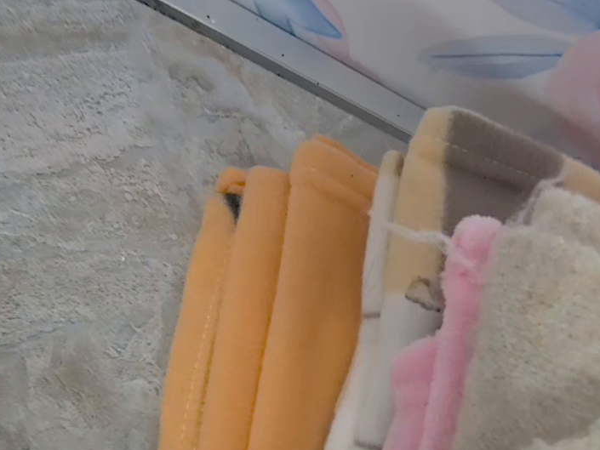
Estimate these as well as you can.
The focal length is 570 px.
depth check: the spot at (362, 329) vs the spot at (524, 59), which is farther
The spot at (524, 59)
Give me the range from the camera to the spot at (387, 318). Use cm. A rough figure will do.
Approximately 23 cm
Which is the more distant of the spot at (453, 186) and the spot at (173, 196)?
The spot at (173, 196)
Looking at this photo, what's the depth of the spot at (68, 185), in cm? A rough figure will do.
Approximately 31 cm
